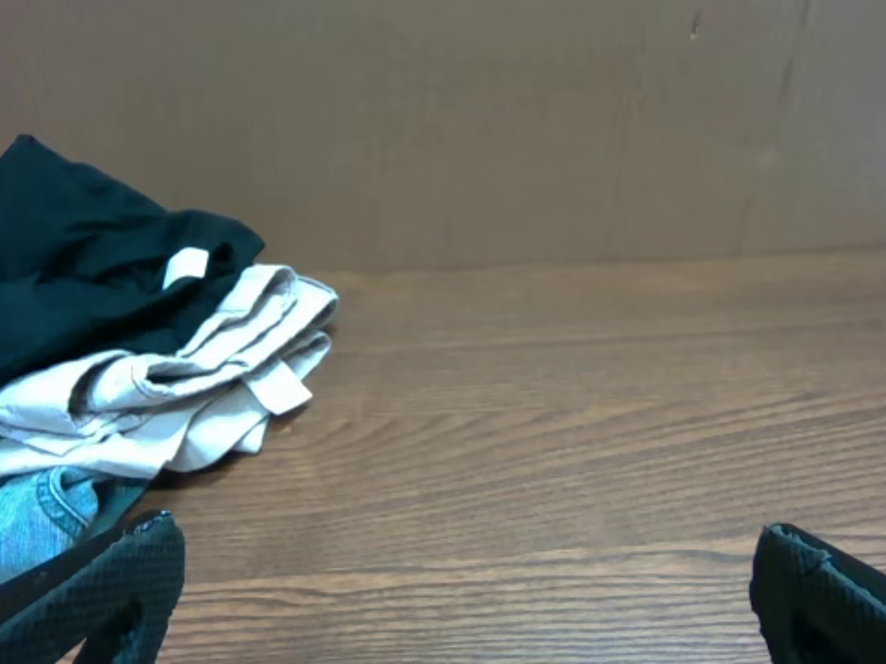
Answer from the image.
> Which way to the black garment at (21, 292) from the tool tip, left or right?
From what I can see, left.
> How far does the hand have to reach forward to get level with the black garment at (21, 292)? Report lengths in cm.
24.3 cm.
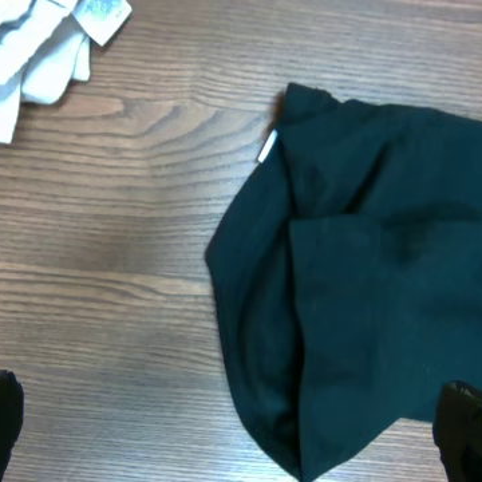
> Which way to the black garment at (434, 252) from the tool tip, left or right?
From what I can see, right.
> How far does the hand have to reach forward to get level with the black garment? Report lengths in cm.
17.4 cm.
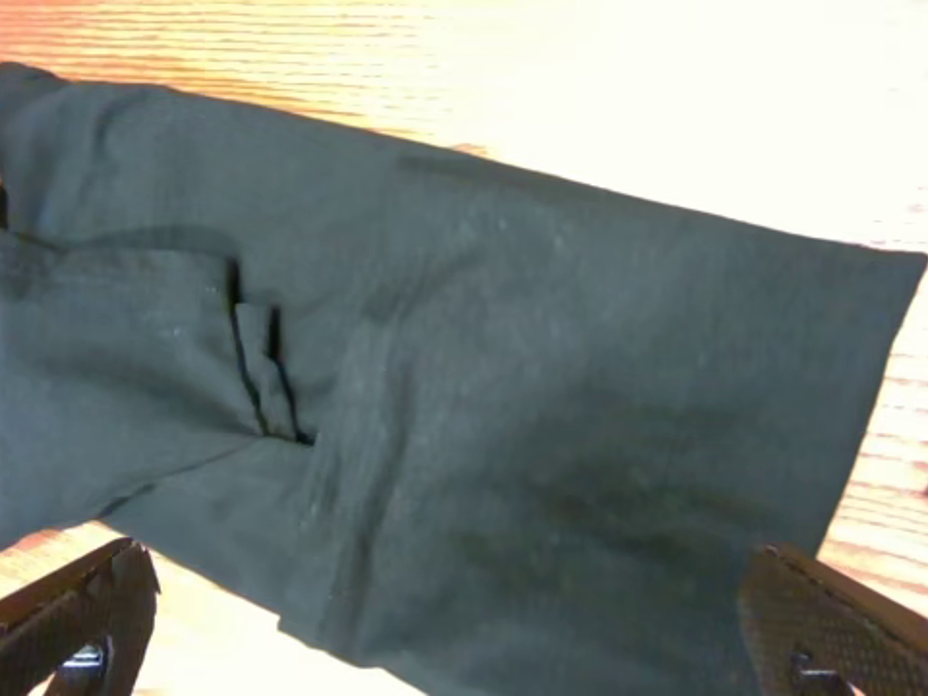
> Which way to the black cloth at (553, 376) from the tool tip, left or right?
From what I can see, right.
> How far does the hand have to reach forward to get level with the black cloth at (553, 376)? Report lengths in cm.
15.1 cm.
